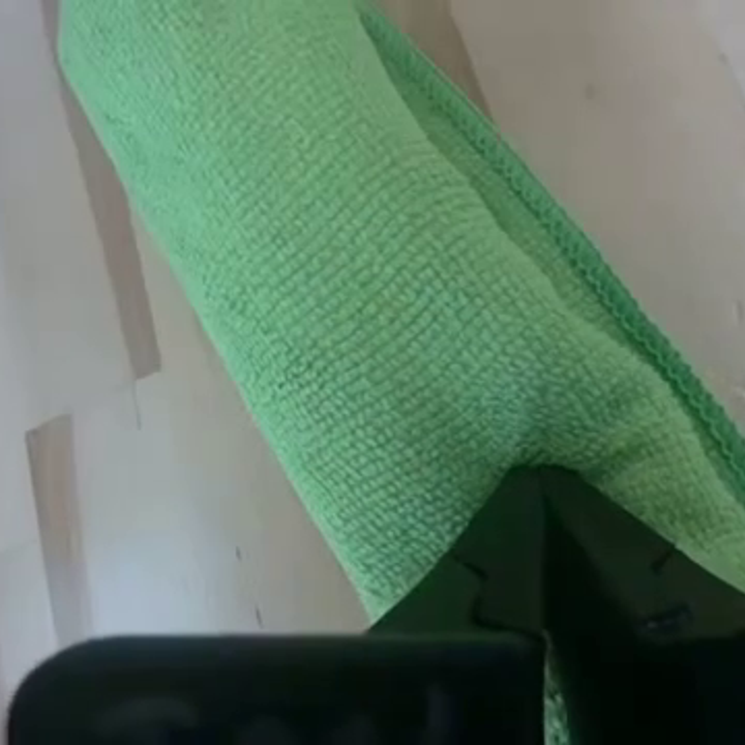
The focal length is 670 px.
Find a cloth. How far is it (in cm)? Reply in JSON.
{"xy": [448, 352], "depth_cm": 10.6}
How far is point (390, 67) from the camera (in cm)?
12.7
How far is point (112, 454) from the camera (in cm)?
14.9
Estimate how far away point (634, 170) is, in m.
0.121
